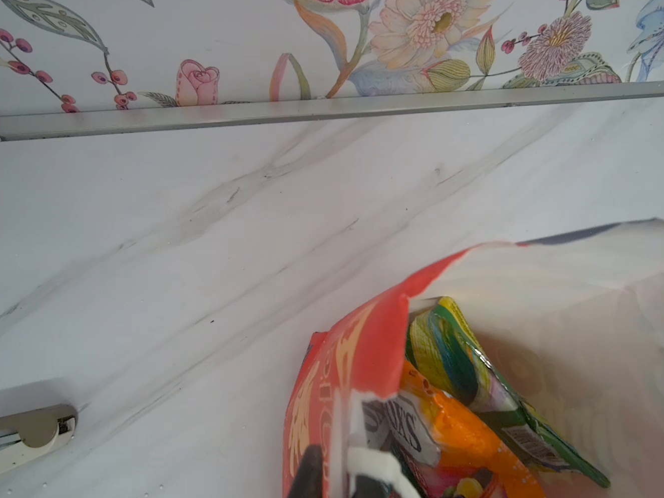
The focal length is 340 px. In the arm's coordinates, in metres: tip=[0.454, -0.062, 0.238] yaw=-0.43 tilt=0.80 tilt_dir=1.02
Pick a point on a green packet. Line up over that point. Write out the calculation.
Green packet: at (445, 351)
Going straight down, the gripper lands at: (336, 465)
Error right in the image ≈ 0.074 m
Error up in the image ≈ 0.040 m
Image right, in the arm's axes = (cos(yaw), sin(yaw)) = (cos(-0.43), sin(-0.43)) = (0.909, -0.417)
Image up, in the arm's axes = (-sin(yaw), cos(yaw)) = (0.417, 0.909)
Move = error right × image right + error up × image up = 0.074 × (0.909, -0.417) + 0.040 × (0.417, 0.909) = (0.084, 0.006) m
Target = tip + move = (0.454, -0.062) + (0.084, 0.006) = (0.538, -0.056) m
Length of the move = √(0.084² + 0.006²) = 0.084 m
Lined up before the move (within 0.02 m)? 0.084 ≥ 0.02, so no
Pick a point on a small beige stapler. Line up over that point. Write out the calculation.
Small beige stapler: at (44, 427)
Going straight down, the gripper lands at: (336, 465)
Error right in the image ≈ -0.200 m
Error up in the image ≈ -0.004 m
Image right, in the arm's axes = (cos(yaw), sin(yaw)) = (cos(-0.43), sin(-0.43)) = (0.909, -0.417)
Image up, in the arm's axes = (-sin(yaw), cos(yaw)) = (0.417, 0.909)
Move = error right × image right + error up × image up = -0.200 × (0.909, -0.417) + (-0.004) × (0.417, 0.909) = (-0.183, 0.080) m
Target = tip + move = (0.454, -0.062) + (-0.183, 0.080) = (0.271, 0.018) m
Length of the move = √((-0.183)² + 0.080²) = 0.200 m
Lined up before the move (within 0.02 m)? 0.200 ≥ 0.02, so no
